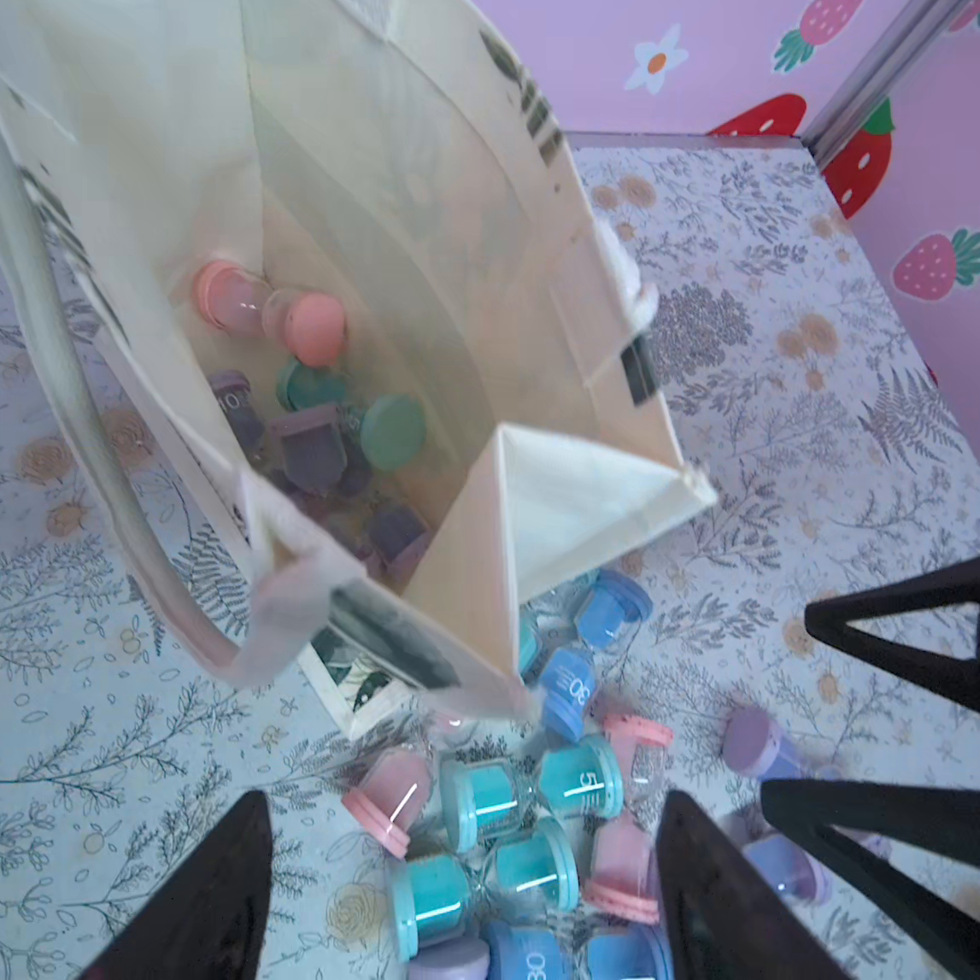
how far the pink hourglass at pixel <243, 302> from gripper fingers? The Euclidean distance from the gripper fingertips to the pink hourglass at pixel <243, 302> is 0.363 meters.
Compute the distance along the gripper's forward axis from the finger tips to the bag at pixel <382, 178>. The forward offset of the bag at pixel <382, 178> from the gripper's fingertips along the gripper's axis is 0.227 meters.
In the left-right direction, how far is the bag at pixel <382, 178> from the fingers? Taken left-right from the claw, the bag at pixel <382, 178> is located 0.040 meters to the left.
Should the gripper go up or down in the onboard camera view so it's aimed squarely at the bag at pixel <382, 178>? To be aimed dead at the bag at pixel <382, 178>, I should move in my camera view up.
